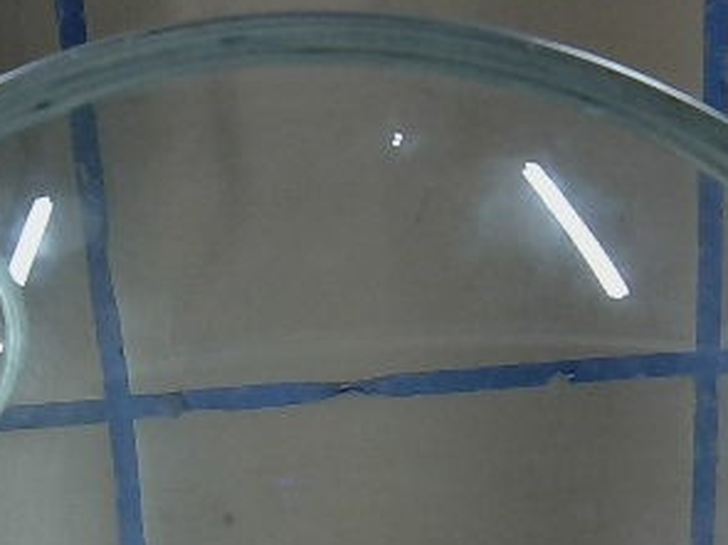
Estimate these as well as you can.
Judging by eye, pixel x=672, y=102 is 20.1 centimetres from the camera.
Pixel x=317, y=403 sits 45.5 centimetres from the camera.
Along the camera's viewing axis, pixel x=509, y=171 is 44.7 centimetres out.
